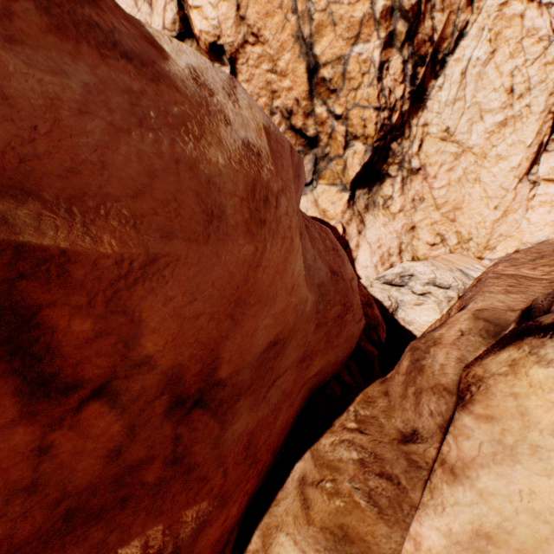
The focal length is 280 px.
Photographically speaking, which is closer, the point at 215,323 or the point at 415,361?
the point at 215,323

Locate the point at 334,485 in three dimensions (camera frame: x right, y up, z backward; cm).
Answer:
(104, -374, -498)

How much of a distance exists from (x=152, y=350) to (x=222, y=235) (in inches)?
45.4

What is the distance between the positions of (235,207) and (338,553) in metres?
5.47

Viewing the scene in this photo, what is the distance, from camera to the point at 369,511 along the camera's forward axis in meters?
4.49

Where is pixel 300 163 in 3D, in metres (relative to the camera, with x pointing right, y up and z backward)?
(0.44, 2.10, -5.12)

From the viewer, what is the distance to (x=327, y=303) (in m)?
6.16

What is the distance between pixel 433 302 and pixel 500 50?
688 inches

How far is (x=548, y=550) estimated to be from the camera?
7.02ft

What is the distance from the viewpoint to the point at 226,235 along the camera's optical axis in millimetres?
2535

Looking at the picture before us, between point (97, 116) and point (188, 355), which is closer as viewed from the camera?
point (97, 116)

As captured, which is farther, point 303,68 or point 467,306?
point 303,68

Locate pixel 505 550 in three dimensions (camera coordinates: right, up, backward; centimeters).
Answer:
(185, -221, -224)

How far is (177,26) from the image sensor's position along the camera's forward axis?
2133cm

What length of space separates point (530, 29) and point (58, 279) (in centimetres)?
2916

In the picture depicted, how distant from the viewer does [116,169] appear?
170 cm

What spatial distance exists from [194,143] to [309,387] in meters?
5.93

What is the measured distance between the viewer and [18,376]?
1609 mm

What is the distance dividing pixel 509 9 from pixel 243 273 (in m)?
27.3

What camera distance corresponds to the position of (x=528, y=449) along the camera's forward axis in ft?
8.36

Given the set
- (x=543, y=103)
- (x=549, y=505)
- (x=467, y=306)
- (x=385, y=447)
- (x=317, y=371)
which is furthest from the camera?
(x=543, y=103)

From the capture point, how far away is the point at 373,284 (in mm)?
20062

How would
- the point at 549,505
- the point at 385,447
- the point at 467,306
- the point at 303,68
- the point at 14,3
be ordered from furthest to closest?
the point at 303,68
the point at 467,306
the point at 385,447
the point at 549,505
the point at 14,3
